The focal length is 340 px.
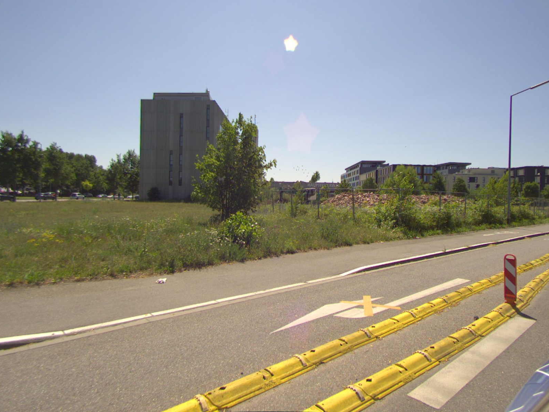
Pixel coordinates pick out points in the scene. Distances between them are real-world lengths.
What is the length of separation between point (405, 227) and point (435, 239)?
3.89 feet

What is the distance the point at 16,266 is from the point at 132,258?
200cm

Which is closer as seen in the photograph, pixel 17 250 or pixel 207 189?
pixel 17 250

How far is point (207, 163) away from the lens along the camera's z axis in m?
16.2

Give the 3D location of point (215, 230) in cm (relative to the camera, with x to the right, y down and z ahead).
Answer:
(-151, 61, 879)

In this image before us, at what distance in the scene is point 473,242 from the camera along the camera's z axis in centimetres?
1263

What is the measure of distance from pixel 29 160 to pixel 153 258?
5762 centimetres

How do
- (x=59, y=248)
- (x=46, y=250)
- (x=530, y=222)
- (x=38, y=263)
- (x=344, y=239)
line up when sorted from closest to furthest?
(x=38, y=263) < (x=46, y=250) < (x=59, y=248) < (x=344, y=239) < (x=530, y=222)

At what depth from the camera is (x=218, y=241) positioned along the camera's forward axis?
9226mm

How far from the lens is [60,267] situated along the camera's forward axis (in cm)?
631

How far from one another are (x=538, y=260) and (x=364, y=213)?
8.41 m

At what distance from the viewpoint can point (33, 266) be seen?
20.6ft

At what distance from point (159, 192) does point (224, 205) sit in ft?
214

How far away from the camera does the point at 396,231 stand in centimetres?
1347

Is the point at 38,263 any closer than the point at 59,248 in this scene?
Yes

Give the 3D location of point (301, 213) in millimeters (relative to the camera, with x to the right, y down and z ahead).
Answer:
(1895, 465, 23754)

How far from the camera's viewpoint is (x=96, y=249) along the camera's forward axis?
8.42 metres

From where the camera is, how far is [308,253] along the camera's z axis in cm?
922

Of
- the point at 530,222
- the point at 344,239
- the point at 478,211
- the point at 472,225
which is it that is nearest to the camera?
the point at 344,239

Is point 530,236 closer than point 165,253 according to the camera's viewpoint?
No

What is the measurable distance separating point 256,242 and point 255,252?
2.00 feet

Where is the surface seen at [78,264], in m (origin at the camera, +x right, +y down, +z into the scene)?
(-3.65, 1.04, 6.36)

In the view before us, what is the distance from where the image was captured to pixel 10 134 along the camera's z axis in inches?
2036
